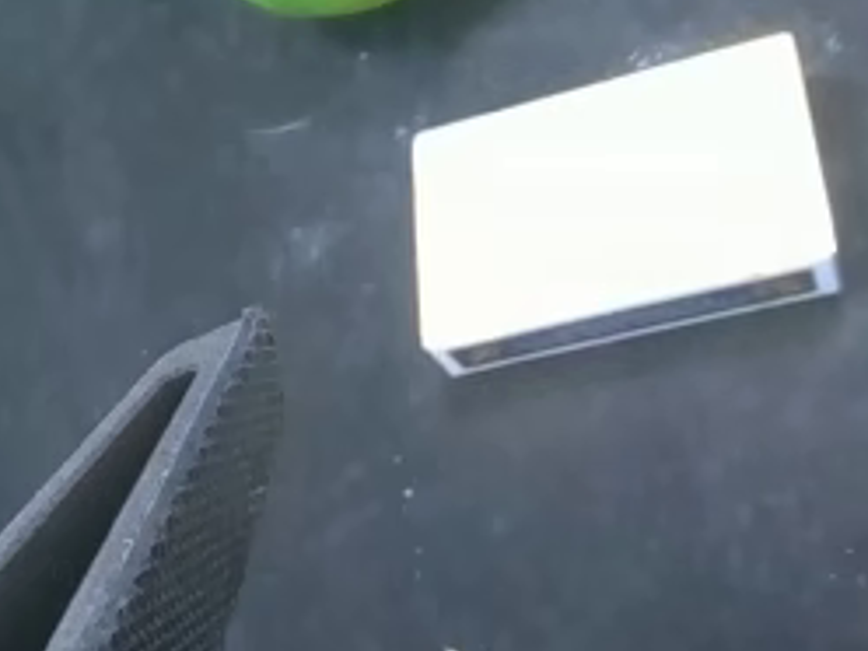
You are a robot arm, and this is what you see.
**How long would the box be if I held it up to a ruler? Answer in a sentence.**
The true length of the box, not its pixel size, is 9.9 centimetres.

